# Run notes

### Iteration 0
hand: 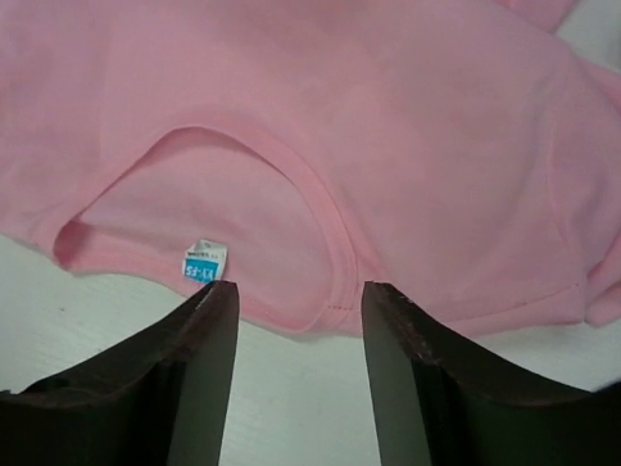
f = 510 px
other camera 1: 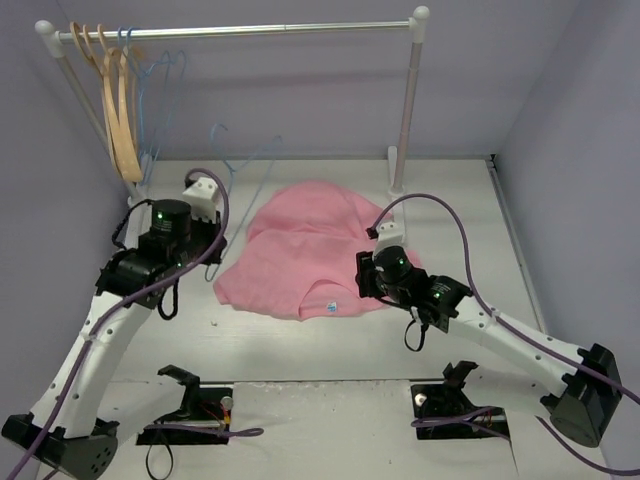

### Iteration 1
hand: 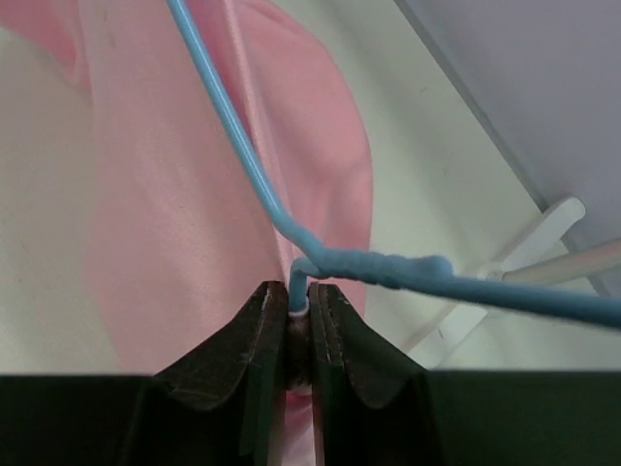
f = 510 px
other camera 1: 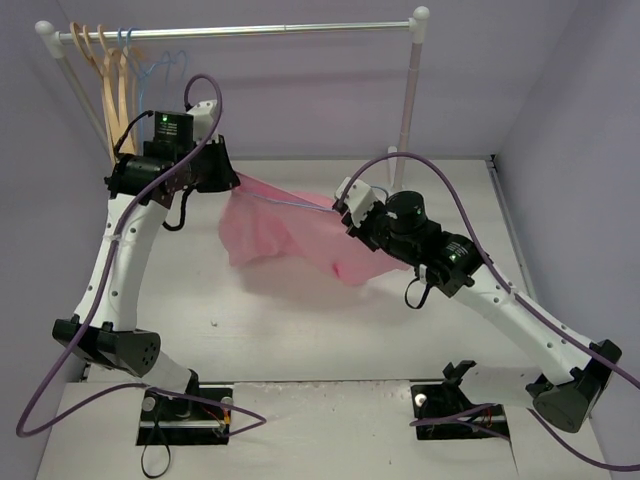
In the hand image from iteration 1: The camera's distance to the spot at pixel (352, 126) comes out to 0.487 m.
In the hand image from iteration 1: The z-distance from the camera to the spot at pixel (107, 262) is 0.387 m.
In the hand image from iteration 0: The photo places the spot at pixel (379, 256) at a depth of 0.290 m.
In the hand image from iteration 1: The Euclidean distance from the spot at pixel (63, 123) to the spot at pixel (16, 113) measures 0.036 m.
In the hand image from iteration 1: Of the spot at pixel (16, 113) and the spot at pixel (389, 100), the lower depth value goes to the spot at pixel (16, 113).
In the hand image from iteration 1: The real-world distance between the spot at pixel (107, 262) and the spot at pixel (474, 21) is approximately 0.486 m.
